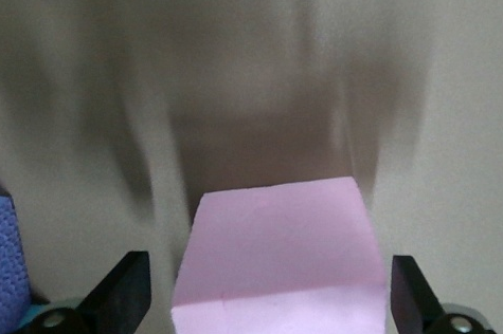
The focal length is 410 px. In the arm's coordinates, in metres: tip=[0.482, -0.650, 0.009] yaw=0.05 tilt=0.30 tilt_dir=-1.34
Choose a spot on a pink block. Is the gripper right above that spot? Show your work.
Pink block: pixel (281, 288)
Spot straight below the gripper: (271, 245)
Offset right in the image ≈ 0.005 m
Offset up in the image ≈ 0.032 m, after correcting for the viewing angle (in raw pixels, the point is below the landing spot)
Image right, in the arm's axes = (cos(yaw), sin(yaw)) = (cos(0.05), sin(0.05)) = (0.999, 0.050)
Image up, in the arm's axes = (-sin(yaw), cos(yaw)) = (-0.050, 0.999)
Move = offset right * image right + offset up * image up = 0.005 * (0.999, 0.050) + 0.032 * (-0.050, 0.999) = (0.003, 0.032) m
Target = tip + move = (0.482, -0.650) + (0.003, 0.032) = (0.485, -0.618) m
Length of the move = sqrt(0.003^2 + 0.032^2) = 0.032 m
Lined up (within 0.02 m)? 0.032 >= 0.02, so no
